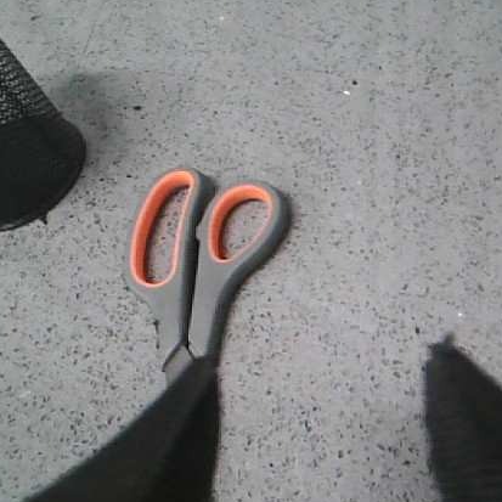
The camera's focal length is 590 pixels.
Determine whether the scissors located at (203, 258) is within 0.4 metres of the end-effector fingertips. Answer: Yep.
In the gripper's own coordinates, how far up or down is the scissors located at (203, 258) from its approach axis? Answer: Down: 0.037 metres.
